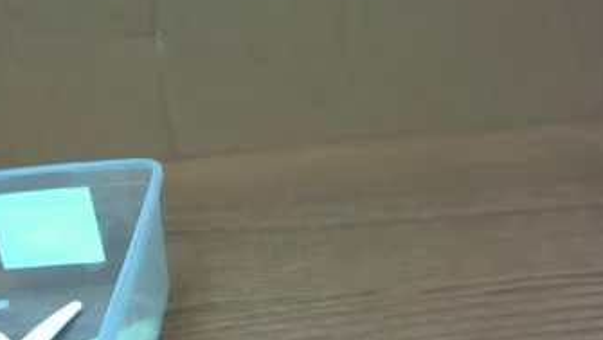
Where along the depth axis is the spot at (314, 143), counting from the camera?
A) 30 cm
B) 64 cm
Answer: B
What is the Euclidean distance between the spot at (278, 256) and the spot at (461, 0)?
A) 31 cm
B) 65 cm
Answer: A
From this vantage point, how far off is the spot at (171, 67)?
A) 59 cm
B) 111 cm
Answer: A
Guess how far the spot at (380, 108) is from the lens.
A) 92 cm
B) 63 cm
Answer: B
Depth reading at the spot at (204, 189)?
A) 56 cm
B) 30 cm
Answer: A
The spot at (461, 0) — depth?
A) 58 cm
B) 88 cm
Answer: A
